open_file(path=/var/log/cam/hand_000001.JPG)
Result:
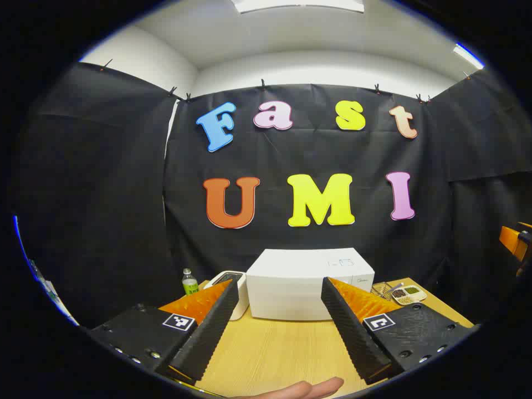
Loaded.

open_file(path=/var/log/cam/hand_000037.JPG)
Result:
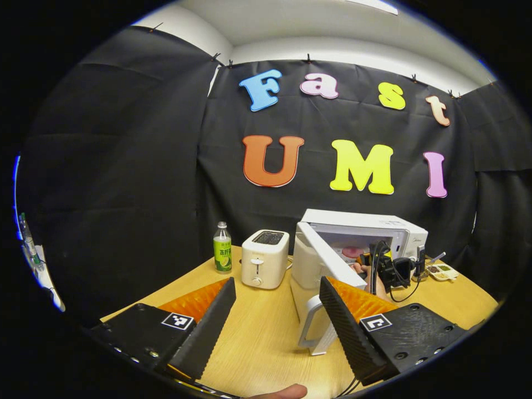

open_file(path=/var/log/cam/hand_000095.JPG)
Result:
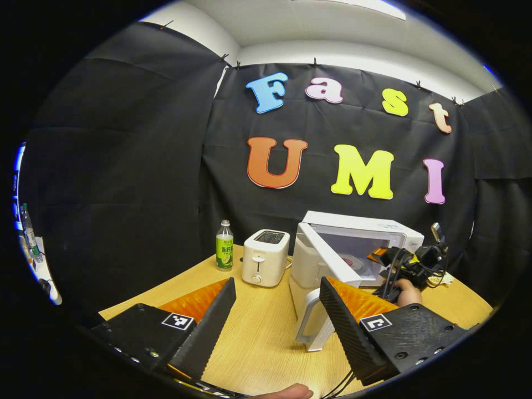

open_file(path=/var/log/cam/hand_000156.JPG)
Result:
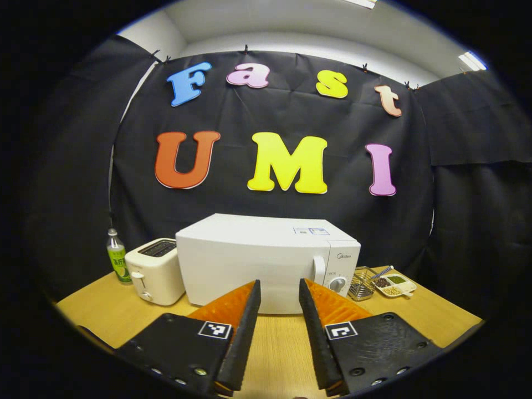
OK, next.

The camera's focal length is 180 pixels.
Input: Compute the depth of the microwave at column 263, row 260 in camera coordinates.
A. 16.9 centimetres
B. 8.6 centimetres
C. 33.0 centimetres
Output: C
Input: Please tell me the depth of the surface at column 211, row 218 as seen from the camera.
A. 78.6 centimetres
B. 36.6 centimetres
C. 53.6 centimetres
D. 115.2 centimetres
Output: C
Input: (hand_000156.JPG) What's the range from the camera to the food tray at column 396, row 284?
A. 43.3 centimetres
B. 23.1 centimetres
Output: A
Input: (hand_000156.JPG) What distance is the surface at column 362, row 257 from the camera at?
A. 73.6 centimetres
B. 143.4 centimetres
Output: A
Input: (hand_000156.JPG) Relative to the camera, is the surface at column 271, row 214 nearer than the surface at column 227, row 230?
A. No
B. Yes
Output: A
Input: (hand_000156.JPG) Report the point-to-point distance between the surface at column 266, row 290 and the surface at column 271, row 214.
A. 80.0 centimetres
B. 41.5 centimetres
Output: B
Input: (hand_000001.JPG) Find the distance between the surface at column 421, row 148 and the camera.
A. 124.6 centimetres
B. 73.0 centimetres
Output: B
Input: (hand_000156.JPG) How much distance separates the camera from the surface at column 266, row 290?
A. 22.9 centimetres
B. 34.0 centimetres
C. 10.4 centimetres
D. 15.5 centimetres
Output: B
